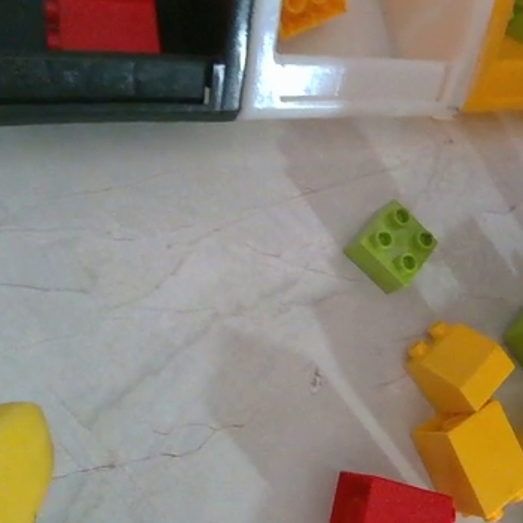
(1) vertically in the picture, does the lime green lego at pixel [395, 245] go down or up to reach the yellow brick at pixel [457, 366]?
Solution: down
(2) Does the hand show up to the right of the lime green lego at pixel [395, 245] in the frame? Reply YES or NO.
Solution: NO
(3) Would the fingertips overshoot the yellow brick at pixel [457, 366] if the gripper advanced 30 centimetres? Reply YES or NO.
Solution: YES
